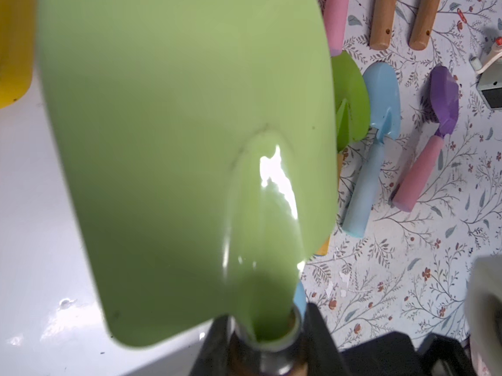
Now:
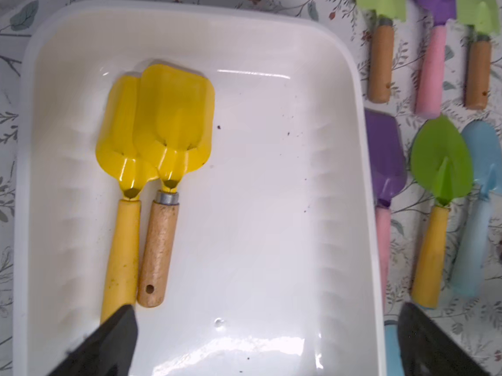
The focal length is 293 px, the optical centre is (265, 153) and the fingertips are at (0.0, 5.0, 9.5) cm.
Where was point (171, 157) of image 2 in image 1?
out of view
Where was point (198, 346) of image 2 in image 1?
[37, 336]
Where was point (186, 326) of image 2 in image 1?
[13, 315]
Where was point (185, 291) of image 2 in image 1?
[5, 270]
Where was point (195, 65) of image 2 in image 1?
out of view
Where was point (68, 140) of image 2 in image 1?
out of view
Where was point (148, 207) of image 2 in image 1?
out of view
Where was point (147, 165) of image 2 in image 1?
out of view
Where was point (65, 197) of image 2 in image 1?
out of view
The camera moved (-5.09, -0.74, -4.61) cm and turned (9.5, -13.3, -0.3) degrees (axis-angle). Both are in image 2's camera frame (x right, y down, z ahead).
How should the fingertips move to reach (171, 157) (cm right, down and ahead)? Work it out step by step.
Same point in image 1: out of view, so can't triangulate
Depth by eye ≈ 23.3 cm
Right of the camera = (x − centre x) × depth ÷ focal length = (171 − 265) × 23.3 ÷ 293 = -7.5 cm
Down from the camera = (y − centre y) × depth ÷ focal length = (157 − 153) × 23.3 ÷ 293 = 0.3 cm
Offset = (right, down, depth) − fingertips = (-7.5, 0.3, 23.3) − (0.0, 5.0, 9.5) = (-7.5, -4.7, 13.8) cm
Between the fingers? no
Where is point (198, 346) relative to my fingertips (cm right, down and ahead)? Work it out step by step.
Same point in image 1: (37, 336)
Lens distortion: small
Without the rotation = (37, 336) rotated by (-9.5, 13.3, 0.3) degrees = (111, 377)
Shift in x = 111 − 198 = -87 px
Pixels from centre = 111 − 265 = -154 px
Depth = (focal length × move right − pixels from centre × move ahead) ÷ shift = (293 × (-5.09) − (-154) × (-4.61)) ÷ (-87) = (-1491.37 − 709.94) ÷ (-87) = -2201.31 ÷ (-87) = 25.3 cm
Right of the camera ≈ -5.8 cm
Down from the camera ≈ 15.7 cm
Offset = (right, down, depth) − fingertips = (-5.8, 15.7, 25.3) − (0.0, 5.0, 9.5) = (-5.8, 10.7, 15.8) cm
Between the fingers? no
